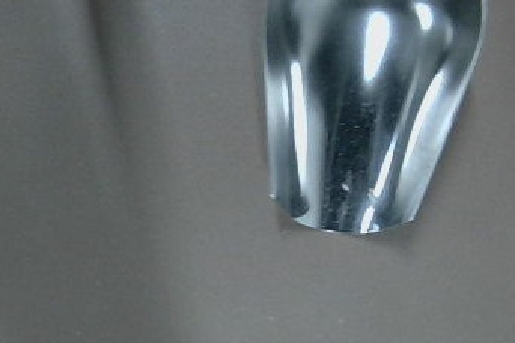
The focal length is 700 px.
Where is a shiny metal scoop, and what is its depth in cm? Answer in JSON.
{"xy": [378, 0], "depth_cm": 31.4}
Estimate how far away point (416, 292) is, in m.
0.35
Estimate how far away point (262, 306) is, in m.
0.35
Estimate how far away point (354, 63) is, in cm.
31.9
